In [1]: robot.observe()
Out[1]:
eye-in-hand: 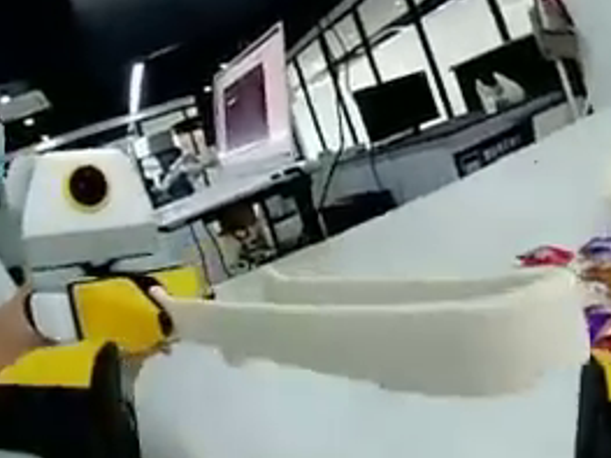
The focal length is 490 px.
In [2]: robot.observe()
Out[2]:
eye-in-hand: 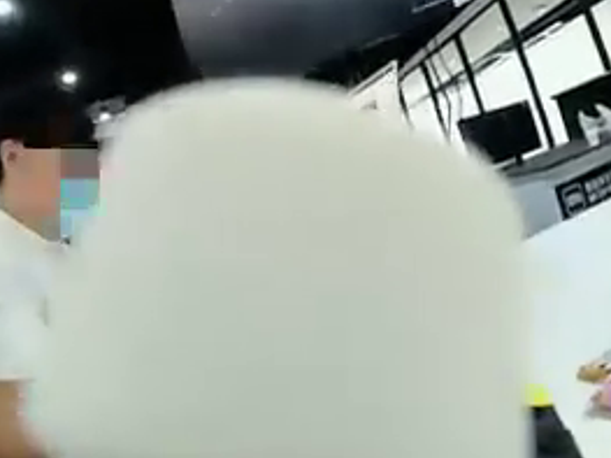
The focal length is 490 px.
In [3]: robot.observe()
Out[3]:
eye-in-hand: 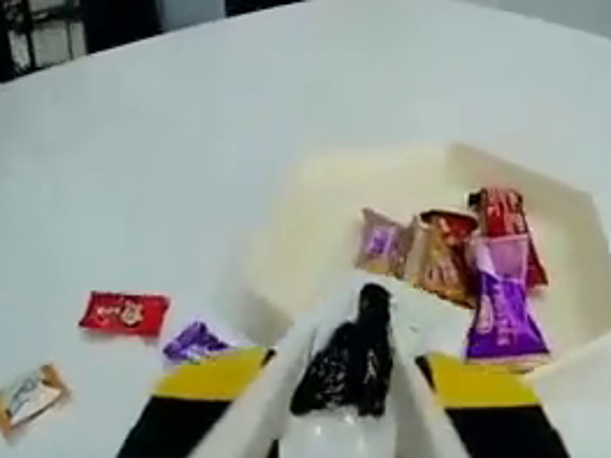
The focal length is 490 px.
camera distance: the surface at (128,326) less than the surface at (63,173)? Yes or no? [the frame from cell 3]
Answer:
Yes
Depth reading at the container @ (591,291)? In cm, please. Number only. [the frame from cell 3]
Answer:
23.6
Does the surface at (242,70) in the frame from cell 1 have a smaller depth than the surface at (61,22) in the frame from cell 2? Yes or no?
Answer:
Yes
